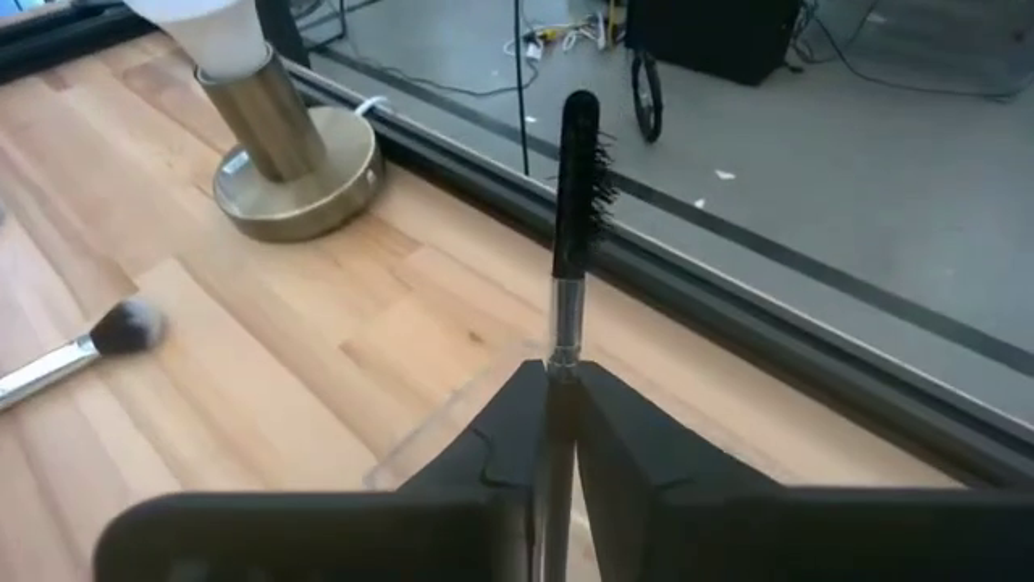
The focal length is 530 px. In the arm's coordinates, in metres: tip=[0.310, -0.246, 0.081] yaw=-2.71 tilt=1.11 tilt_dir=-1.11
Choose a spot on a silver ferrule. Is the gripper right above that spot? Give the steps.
Silver ferrule: at (37, 374)
Where the gripper would land: (560, 538)
Error right in the picture: about -0.226 m
Error up in the picture: about 0.070 m
Picture right, in the arm's axes = (cos(yaw), sin(yaw)) = (cos(-2.71), sin(-2.71)) = (-0.908, -0.418)
Picture up, in the arm's axes = (-sin(yaw), cos(yaw)) = (0.418, -0.908)
Move = error right * picture right + error up * picture up = -0.226 * (-0.908, -0.418) + 0.070 * (0.418, -0.908) = (0.234, 0.031) m
New position = tip + move = (0.310, -0.246) + (0.234, 0.031) = (0.544, -0.215) m
Distance to move = sqrt(0.234^2 + 0.031^2) = 0.236 m
Lined up (within 0.02 m)? 0.236 >= 0.02, so no
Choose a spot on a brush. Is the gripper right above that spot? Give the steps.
Brush: at (126, 330)
Where the gripper would land: (560, 538)
Error right in the picture: about -0.195 m
Error up in the picture: about 0.091 m
Picture right, in the arm's axes = (cos(yaw), sin(yaw)) = (cos(-2.71), sin(-2.71)) = (-0.908, -0.418)
Picture up, in the arm's axes = (-sin(yaw), cos(yaw)) = (0.418, -0.908)
Move = error right * picture right + error up * picture up = -0.195 * (-0.908, -0.418) + 0.091 * (0.418, -0.908) = (0.215, -0.001) m
New position = tip + move = (0.310, -0.246) + (0.215, -0.001) = (0.525, -0.247) m
Distance to move = sqrt(0.215^2 + (-0.001)^2) = 0.215 m
Lined up (within 0.02 m)? 0.215 >= 0.02, so no
